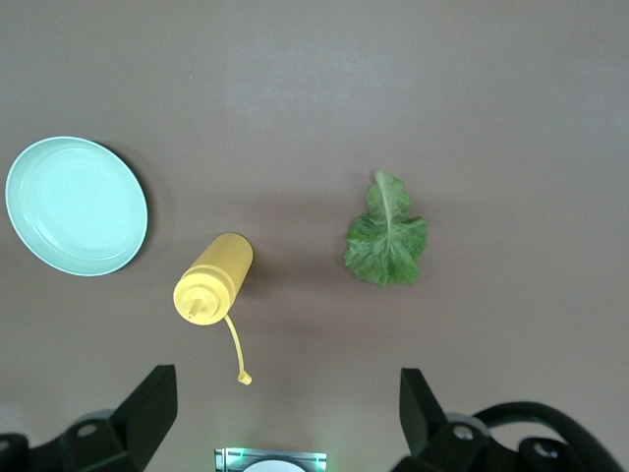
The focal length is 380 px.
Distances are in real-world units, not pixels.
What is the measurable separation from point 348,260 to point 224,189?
8.04 inches

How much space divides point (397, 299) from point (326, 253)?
0.429 feet

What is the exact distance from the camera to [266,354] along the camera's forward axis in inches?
24.07

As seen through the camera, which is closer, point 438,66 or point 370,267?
point 438,66

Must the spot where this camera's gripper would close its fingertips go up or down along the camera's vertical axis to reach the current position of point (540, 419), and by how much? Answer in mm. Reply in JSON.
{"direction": "down", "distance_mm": 46}

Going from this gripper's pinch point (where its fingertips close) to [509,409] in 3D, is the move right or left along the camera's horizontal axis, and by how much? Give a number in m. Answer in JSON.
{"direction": "right", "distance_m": 0.172}

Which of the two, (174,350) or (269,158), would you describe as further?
(174,350)

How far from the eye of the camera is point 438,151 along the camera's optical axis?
517mm

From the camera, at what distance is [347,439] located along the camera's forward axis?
65.3 cm

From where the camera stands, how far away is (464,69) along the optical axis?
488mm

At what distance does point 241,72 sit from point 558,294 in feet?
1.833

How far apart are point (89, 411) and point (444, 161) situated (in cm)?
70.9

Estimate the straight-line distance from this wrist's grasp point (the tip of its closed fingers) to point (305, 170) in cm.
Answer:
39.6

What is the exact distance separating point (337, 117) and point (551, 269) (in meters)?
0.385

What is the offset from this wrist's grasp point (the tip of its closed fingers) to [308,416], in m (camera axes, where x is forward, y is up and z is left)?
(0.479, -0.244, 0.004)

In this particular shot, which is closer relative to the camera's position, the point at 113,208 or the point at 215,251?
the point at 215,251

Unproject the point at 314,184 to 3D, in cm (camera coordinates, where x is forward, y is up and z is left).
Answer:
(53.4, 7.5, 0.3)

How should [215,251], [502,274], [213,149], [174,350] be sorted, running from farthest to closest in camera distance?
[174,350]
[502,274]
[213,149]
[215,251]

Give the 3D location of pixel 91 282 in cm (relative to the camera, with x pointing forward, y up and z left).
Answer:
(58.4, -7.0, 34.8)

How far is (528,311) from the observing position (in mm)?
578

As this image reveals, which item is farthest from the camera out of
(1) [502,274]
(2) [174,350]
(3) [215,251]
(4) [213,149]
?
(2) [174,350]

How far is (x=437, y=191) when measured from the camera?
1.747 feet

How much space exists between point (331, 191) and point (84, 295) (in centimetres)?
41.9

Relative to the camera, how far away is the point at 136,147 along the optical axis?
527 mm

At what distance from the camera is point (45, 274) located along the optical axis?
582mm

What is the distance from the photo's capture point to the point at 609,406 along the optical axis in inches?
24.42

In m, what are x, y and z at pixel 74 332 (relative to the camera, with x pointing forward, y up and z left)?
(0.610, -0.154, 0.393)
